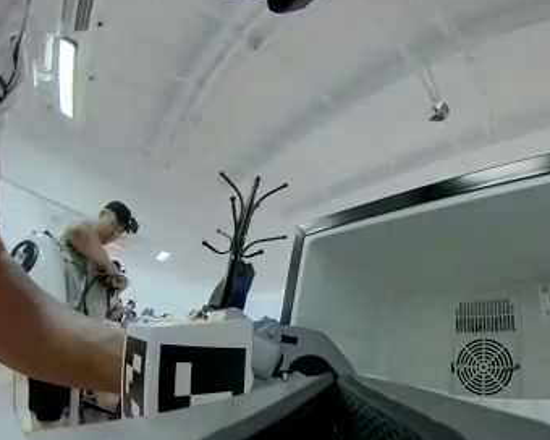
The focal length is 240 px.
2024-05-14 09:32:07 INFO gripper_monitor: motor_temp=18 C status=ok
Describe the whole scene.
The view looks up from a low angle into a bright room with a white ceiling. An open white compartment with a dark-edged top and a round vent grille fills the right side, and a black stand with curved hooks rises in the middle. On the left, an arm reaches in beside a block with a black and white marker pattern, and a person wearing a cap stands further back looking down.

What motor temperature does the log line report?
18 C

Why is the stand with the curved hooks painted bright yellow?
The stand with the curved hooks is black, not yellow.

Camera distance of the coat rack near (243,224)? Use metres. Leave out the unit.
1.19

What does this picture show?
It shows a low, wide-angle view of a white room with an open white compartment, a black hooked stand, a black and white marker block and a person in a cap.

